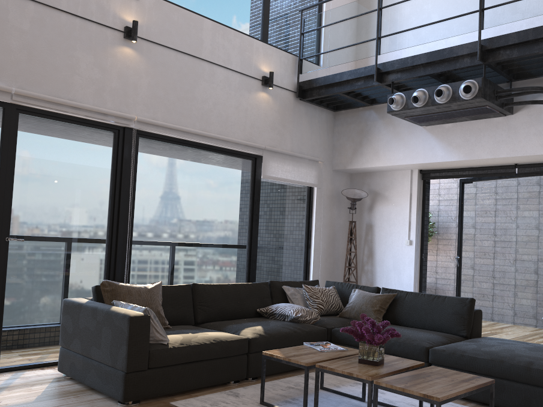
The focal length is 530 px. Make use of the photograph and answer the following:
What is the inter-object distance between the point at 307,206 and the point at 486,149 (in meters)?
2.16

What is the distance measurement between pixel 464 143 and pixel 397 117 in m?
0.76

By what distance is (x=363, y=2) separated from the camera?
576 cm

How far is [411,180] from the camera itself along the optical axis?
644 cm

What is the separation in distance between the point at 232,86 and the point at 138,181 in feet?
4.93

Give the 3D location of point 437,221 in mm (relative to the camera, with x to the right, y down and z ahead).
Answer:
(2995, 331, 9593)

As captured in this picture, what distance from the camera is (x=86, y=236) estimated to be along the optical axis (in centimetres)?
454

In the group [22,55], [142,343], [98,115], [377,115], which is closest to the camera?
[142,343]

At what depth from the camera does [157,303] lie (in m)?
4.14

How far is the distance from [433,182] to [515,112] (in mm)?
4535

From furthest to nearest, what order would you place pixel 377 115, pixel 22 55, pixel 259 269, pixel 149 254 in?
1. pixel 377 115
2. pixel 259 269
3. pixel 149 254
4. pixel 22 55

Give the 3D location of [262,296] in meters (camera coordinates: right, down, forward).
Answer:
(-0.09, 0.90, 5.17)

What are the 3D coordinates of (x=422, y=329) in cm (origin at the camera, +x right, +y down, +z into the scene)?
(139, 116, 488)

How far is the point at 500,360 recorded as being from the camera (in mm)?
3725

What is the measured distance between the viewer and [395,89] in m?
5.77

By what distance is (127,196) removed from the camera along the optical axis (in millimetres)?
4762

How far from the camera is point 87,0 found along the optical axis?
4501 millimetres

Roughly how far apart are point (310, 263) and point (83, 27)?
3.66 metres

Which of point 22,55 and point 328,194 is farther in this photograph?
point 328,194

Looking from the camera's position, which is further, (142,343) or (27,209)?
(27,209)

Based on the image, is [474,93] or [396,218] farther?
[396,218]

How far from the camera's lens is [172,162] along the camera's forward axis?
17.0 feet

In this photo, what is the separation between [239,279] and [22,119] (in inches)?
106
